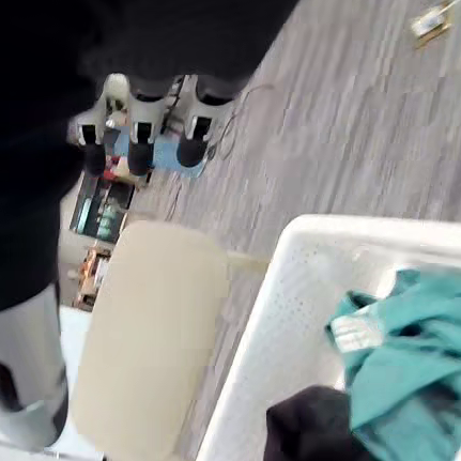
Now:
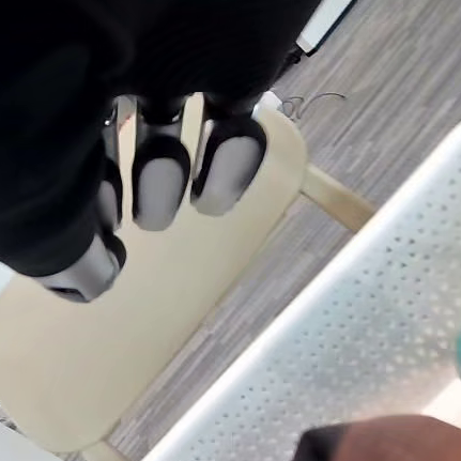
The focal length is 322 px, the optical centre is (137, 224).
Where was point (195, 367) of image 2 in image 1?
hidden
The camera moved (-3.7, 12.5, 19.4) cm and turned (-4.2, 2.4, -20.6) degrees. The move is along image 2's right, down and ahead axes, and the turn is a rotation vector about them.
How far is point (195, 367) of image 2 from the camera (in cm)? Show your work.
Match in image 1: hidden, so can't triangulate
Depth by eye: about 127.8 cm
